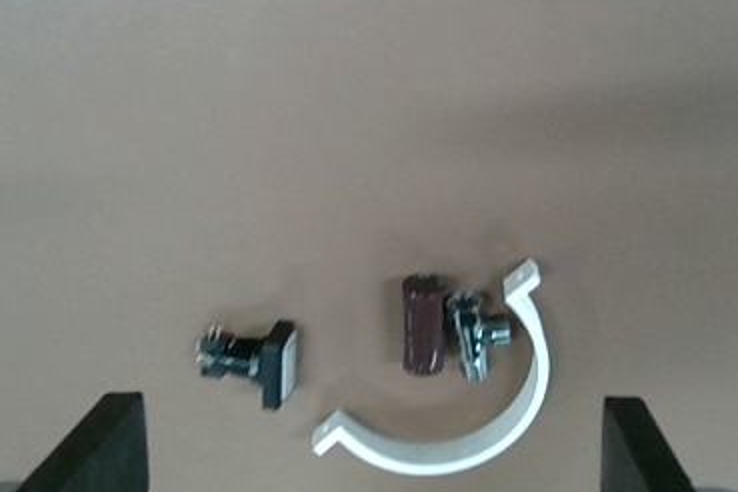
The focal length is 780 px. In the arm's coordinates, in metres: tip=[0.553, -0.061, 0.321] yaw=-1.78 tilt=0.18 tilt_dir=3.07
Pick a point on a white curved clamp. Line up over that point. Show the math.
White curved clamp: pixel (397, 457)
Spot straight below the gripper: (391, 109)
Error right in the image ~ -0.005 m
Error up in the image ~ -0.248 m
Image right, in the arm's axes = (cos(yaw), sin(yaw)) = (cos(-1.78), sin(-1.78)) = (-0.208, -0.978)
Image up, in the arm's axes = (-sin(yaw), cos(yaw)) = (0.978, -0.208)
Move = error right * image right + error up * image up = -0.005 * (-0.208, -0.978) + (-0.248) * (0.978, -0.208) = (-0.242, 0.056) m
Goal = tip + move = (0.553, -0.061) + (-0.242, 0.056) = (0.311, -0.005) m
Distance to move = sqrt((-0.242)**2 + 0.056**2) = 0.248 m
Lined up to begin with (within 0.02 m)? 0.248 >= 0.02, so no
